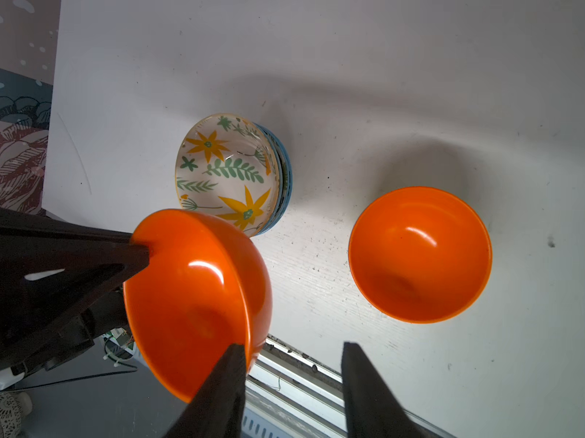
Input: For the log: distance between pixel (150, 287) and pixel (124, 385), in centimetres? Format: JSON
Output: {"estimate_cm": 42.9}
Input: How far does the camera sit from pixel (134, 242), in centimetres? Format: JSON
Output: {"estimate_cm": 15.3}
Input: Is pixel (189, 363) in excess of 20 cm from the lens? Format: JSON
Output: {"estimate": false}
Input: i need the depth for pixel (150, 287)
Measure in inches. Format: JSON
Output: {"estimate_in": 6.7}
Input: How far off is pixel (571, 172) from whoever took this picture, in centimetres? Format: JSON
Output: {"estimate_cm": 23.5}
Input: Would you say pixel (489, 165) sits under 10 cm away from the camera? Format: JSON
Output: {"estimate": false}
